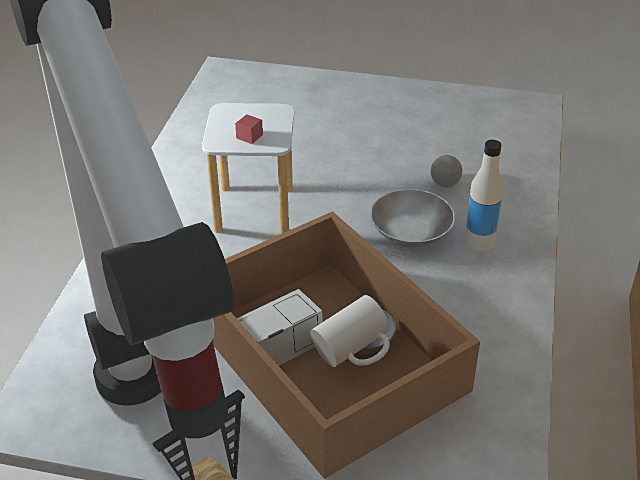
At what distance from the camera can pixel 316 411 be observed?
1.367 metres

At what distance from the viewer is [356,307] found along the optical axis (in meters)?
1.539

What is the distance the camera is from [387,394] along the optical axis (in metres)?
1.393

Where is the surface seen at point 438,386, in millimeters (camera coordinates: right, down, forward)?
(186, 230, 1472)

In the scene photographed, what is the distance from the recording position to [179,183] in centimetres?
198.7

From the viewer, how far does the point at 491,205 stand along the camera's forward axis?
1744 mm

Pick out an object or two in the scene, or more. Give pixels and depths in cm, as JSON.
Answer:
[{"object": "bottle", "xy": [485, 201], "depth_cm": 173.8}, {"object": "bowl", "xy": [412, 217], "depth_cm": 189.1}]

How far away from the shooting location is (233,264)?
63.99 inches

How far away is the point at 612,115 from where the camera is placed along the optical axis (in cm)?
332.3

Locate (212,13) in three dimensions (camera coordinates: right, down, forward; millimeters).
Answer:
(-451, -950, 3926)

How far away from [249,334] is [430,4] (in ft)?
9.220

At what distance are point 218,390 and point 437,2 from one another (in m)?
3.289

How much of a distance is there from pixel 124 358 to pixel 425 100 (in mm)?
1077

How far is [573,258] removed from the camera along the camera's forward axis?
2.743m

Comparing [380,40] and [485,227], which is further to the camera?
[380,40]

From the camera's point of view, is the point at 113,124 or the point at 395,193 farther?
the point at 395,193

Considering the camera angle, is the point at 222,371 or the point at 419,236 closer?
the point at 222,371

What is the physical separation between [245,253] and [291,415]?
0.328 metres
